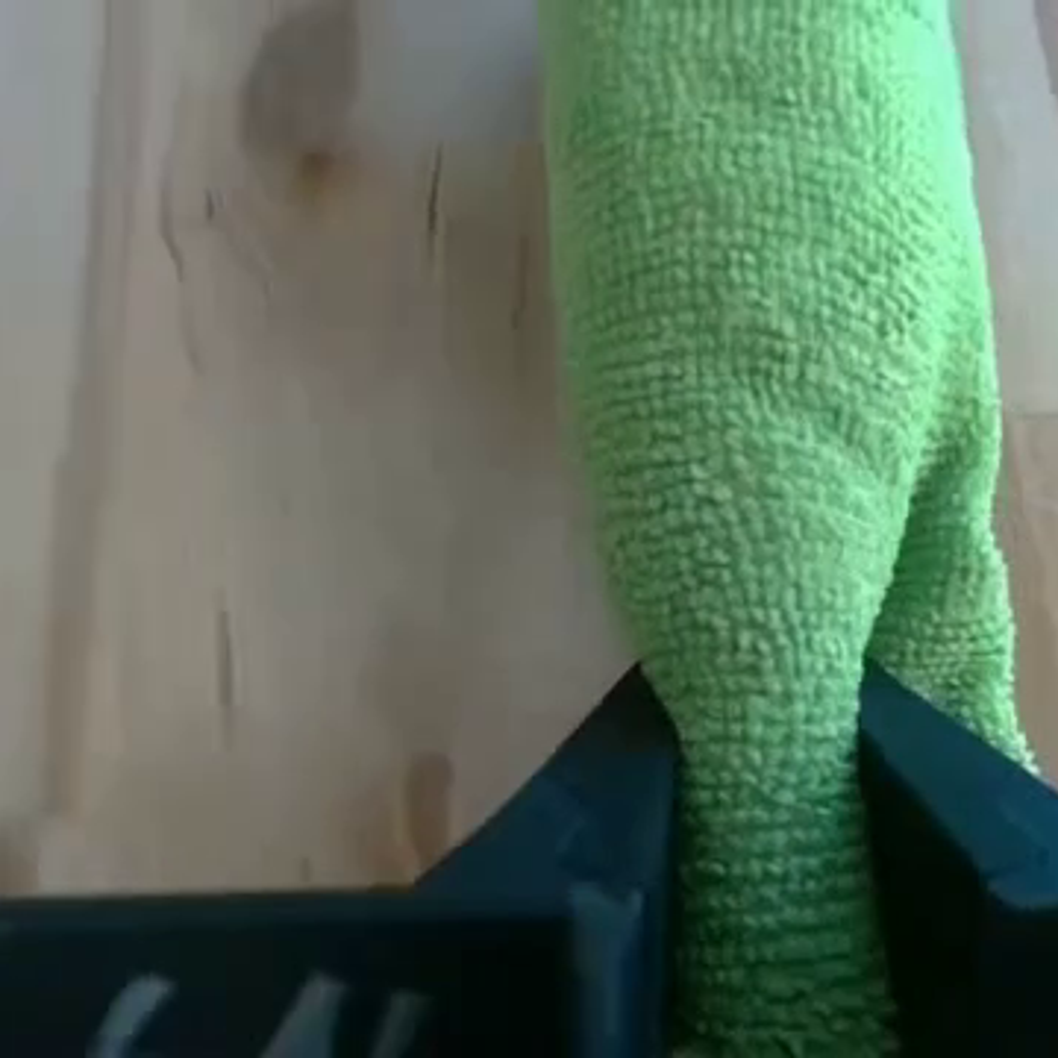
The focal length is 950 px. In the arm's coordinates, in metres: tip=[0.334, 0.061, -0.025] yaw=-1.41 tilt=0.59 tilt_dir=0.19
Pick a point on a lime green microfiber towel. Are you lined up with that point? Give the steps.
Lime green microfiber towel: at (771, 280)
Going straight down, the gripper lands at: (753, 694)
Gap right in the picture ~ 0.001 m
Gap up in the picture ~ 0.036 m
Picture right, in the arm's axes = (cos(yaw), sin(yaw)) = (cos(-1.41), sin(-1.41)) = (0.160, -0.987)
Picture up, in the arm's axes = (-sin(yaw), cos(yaw)) = (0.987, 0.160)
Move = gap right * picture right + gap up * picture up = 0.001 * (0.160, -0.987) + 0.036 * (0.987, 0.160) = (0.036, 0.005) m
Target = tip + move = (0.334, 0.061) + (0.036, 0.005) = (0.370, 0.066) m
Length of the move = sqrt(0.036**2 + 0.005**2) = 0.036 m
Lined up (within 0.02 m)? 0.036 >= 0.02, so no
